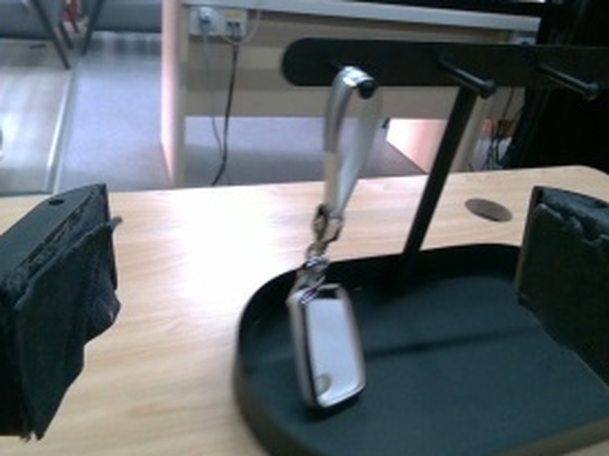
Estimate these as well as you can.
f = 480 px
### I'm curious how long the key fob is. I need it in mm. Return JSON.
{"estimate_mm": 67}

